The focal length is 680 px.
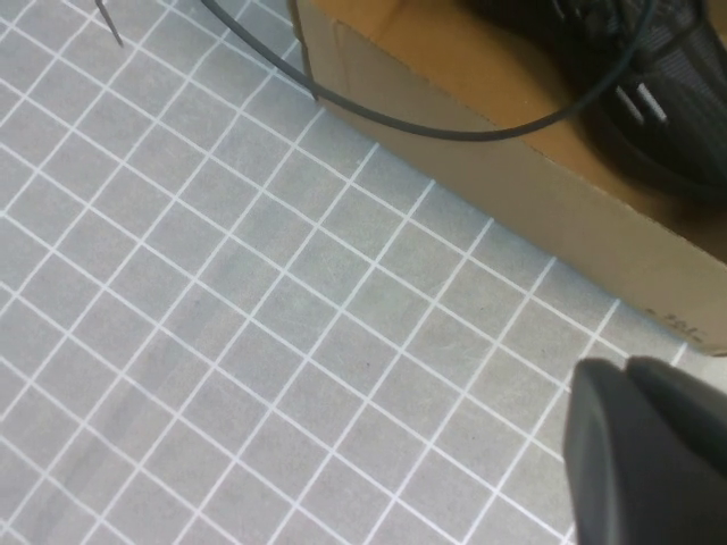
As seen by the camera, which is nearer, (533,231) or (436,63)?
(533,231)

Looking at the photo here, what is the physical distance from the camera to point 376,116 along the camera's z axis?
43.6 centimetres

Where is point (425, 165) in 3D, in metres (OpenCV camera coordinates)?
(0.048, -0.077, 0.456)

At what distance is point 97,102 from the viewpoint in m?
0.505

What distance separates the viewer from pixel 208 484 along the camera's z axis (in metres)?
0.436

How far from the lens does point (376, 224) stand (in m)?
0.469

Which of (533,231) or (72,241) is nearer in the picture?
(533,231)

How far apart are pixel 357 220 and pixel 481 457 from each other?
0.574 ft

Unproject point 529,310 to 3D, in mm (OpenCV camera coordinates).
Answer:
(115, 20, 448)

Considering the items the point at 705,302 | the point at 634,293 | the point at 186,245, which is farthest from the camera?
the point at 186,245

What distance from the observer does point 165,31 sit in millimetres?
515

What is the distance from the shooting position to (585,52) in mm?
427

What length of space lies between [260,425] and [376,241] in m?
0.144

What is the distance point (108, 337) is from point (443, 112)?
26.7 cm

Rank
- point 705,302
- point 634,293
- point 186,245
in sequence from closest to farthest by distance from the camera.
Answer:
point 705,302
point 634,293
point 186,245

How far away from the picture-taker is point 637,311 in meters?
0.443

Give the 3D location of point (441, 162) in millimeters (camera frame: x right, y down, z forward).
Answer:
(55, -74, 432)

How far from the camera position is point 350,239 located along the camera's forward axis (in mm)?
468

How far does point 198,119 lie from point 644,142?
11.93 inches

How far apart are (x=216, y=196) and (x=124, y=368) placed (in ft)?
0.434

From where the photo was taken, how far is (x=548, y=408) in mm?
432

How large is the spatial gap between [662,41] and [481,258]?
168 mm

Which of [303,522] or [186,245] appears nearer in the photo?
[303,522]
